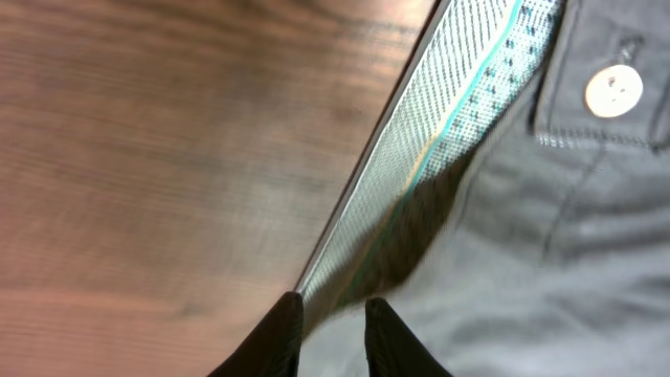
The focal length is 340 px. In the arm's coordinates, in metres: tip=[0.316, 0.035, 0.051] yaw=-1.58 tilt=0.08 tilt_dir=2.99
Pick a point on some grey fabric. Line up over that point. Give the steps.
Grey fabric: at (534, 296)
Where the gripper would land: (335, 199)
Gap right in the image: about 0.104 m
Gap up in the image: about -0.058 m
Image right, in the arm's axes = (cos(yaw), sin(yaw)) = (cos(-1.58), sin(-1.58)) = (-0.009, -1.000)
Image up, in the arm's axes = (-sin(yaw), cos(yaw)) = (1.000, -0.009)
Move = gap right * image right + gap up * image up = 0.104 * (-0.009, -1.000) + (-0.058) * (1.000, -0.009) = (-0.059, -0.103) m
Target = tip + move = (0.316, 0.035) + (-0.059, -0.103) = (0.257, -0.068) m
Length of the move = sqrt((-0.059)^2 + (-0.103)^2) = 0.119 m
Lined up before moving (within 0.02 m)? 0.119 >= 0.02, so no
